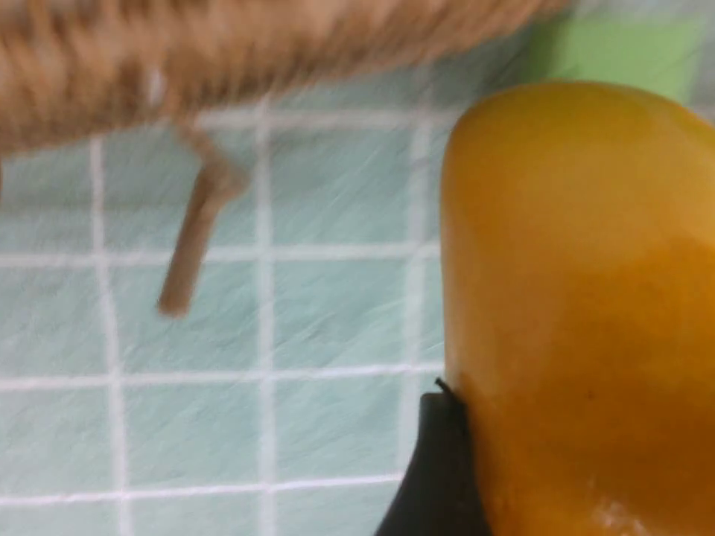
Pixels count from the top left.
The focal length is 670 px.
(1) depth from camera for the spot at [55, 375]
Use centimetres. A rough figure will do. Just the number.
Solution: 22
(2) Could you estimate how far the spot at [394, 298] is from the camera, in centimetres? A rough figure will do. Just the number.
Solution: 23
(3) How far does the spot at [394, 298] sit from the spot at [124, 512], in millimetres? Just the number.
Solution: 119
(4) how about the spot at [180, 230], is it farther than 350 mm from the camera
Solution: No
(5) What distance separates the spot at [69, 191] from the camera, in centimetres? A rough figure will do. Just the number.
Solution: 21
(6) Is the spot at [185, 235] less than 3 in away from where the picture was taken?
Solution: No
